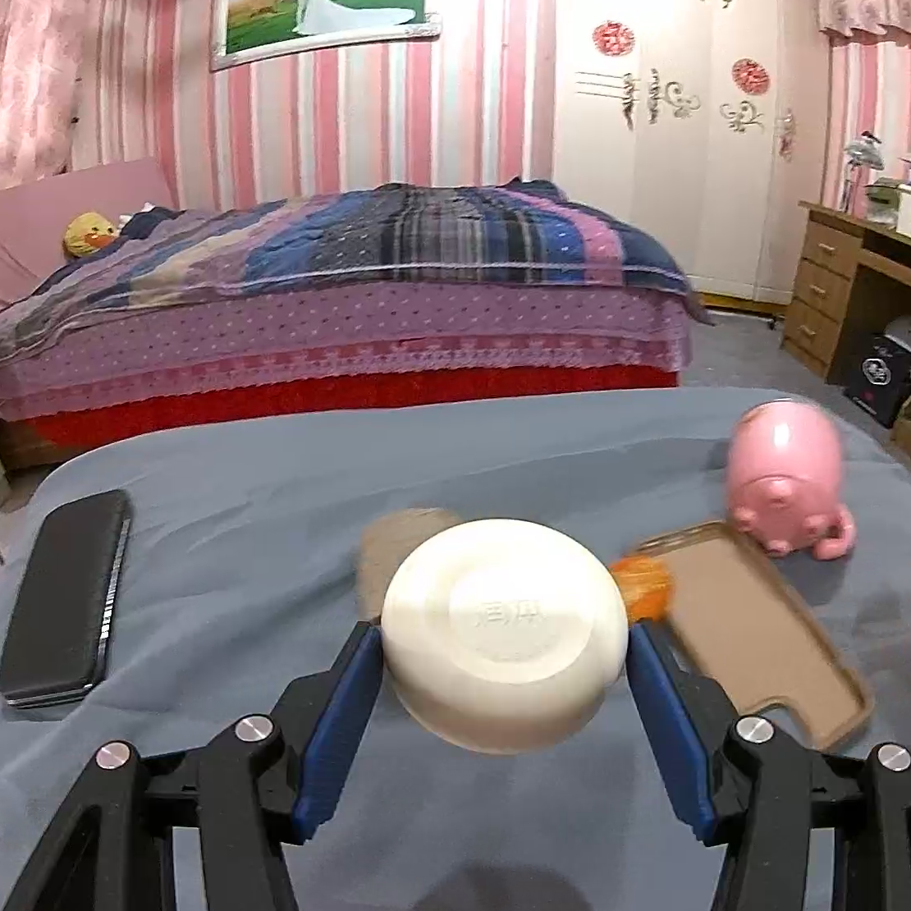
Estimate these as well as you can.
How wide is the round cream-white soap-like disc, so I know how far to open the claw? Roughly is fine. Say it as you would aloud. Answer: Six centimetres
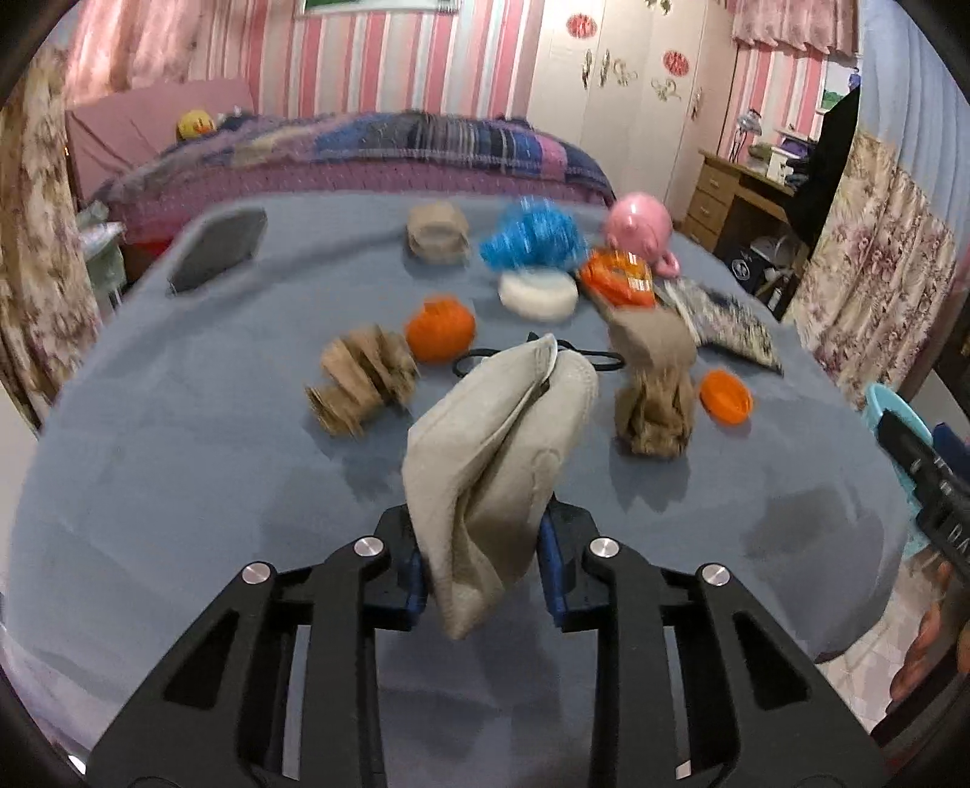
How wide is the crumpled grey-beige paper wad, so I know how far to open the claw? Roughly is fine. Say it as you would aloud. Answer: Four centimetres
